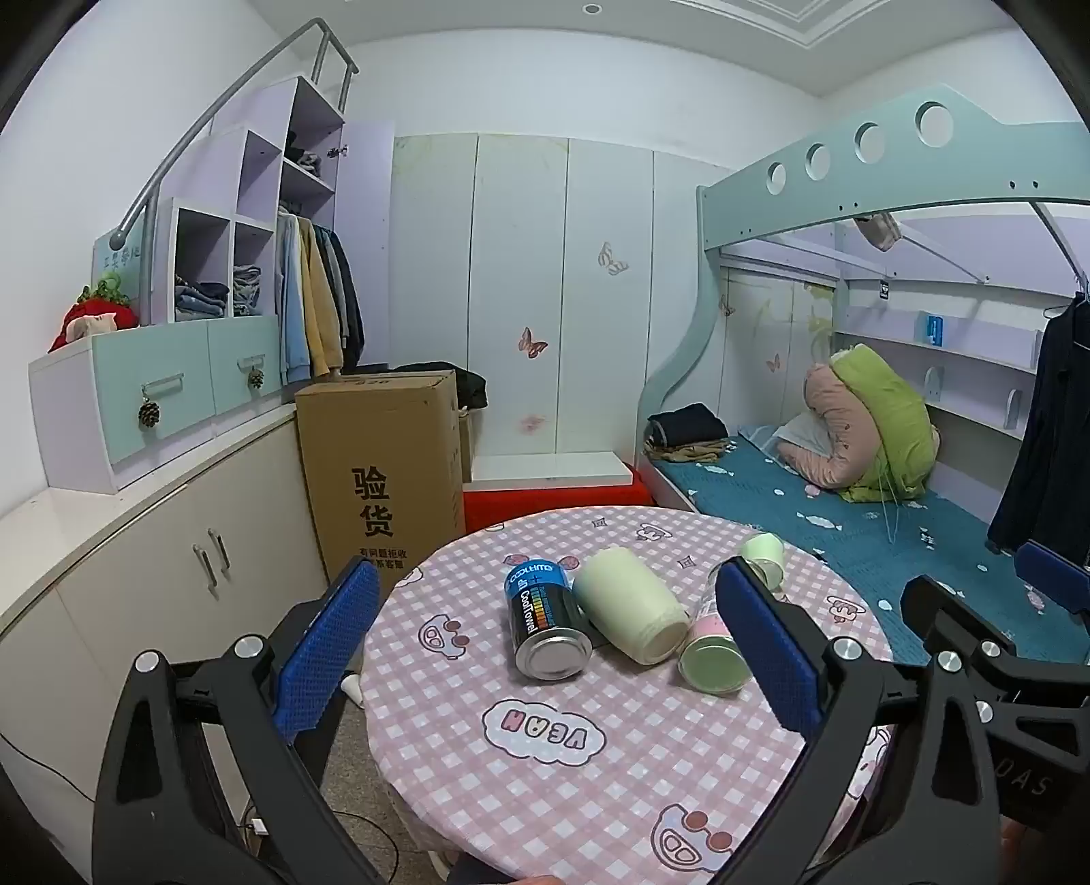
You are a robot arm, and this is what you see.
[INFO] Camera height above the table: 298 mm
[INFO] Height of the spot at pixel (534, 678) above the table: 0 mm
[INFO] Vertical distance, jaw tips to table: 227 mm
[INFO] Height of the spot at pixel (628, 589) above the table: 67 mm
